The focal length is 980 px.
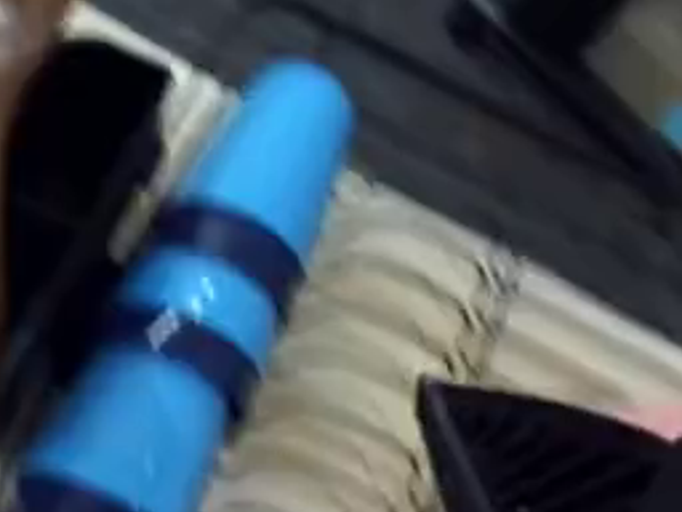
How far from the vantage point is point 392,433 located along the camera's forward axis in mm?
491

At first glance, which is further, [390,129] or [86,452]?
[390,129]

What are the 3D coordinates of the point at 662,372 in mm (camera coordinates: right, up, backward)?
(170, -64, -557)

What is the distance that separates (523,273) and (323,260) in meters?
0.11

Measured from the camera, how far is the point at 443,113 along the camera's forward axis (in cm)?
174.0

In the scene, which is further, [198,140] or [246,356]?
[198,140]

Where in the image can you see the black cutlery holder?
(17,169)

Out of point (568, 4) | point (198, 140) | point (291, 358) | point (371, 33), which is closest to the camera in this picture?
point (291, 358)

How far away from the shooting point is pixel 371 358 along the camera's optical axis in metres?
0.51

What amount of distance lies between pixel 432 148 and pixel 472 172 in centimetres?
7.8

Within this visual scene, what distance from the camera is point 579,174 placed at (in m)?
1.79

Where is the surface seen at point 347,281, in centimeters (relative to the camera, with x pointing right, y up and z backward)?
(0.3, -1.4, -51.8)

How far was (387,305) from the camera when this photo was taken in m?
0.52

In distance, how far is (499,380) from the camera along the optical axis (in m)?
0.52

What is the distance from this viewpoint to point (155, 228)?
1.363 ft

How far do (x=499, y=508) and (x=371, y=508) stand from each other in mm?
330

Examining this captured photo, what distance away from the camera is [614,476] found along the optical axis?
15.6 cm

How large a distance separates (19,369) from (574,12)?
147.6cm
